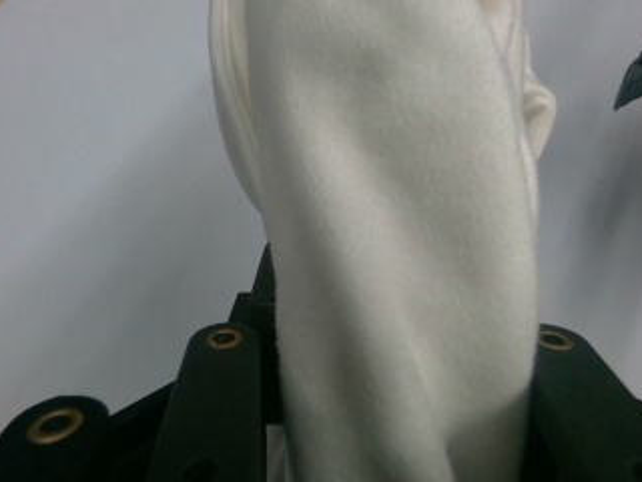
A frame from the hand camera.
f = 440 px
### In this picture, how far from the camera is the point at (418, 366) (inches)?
2.5

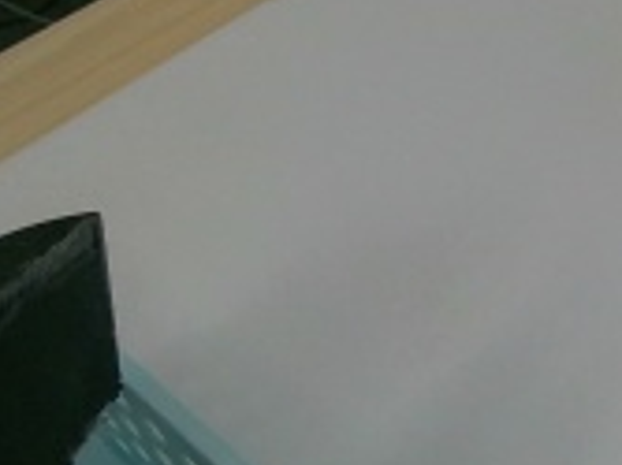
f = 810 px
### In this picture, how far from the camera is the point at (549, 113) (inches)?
14.6

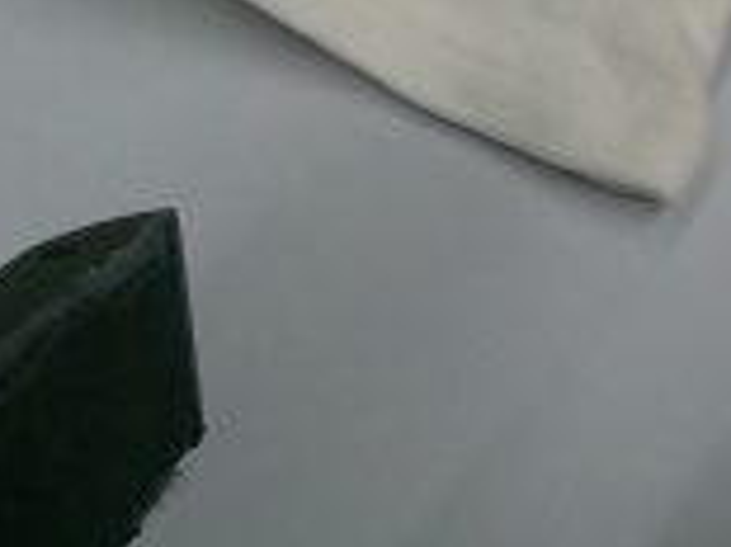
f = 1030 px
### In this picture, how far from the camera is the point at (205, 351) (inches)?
6.1

